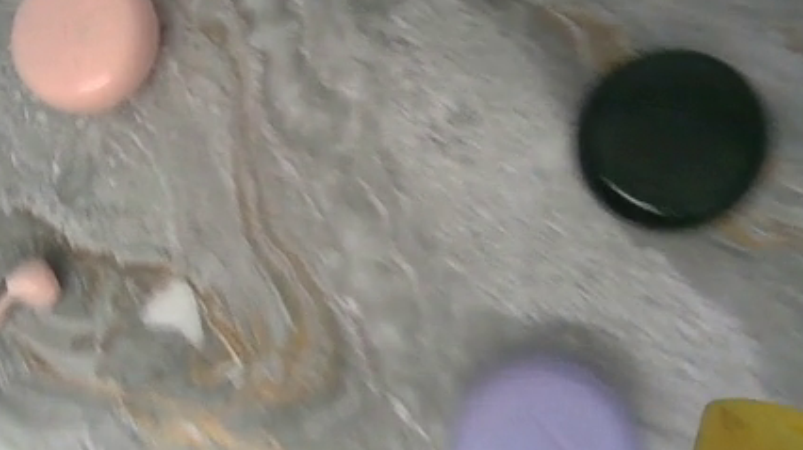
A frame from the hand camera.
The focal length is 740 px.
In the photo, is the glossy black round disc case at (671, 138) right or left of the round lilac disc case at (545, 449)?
right

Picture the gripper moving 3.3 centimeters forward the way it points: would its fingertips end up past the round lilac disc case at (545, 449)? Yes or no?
No

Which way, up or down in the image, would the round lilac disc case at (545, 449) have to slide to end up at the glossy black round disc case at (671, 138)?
up

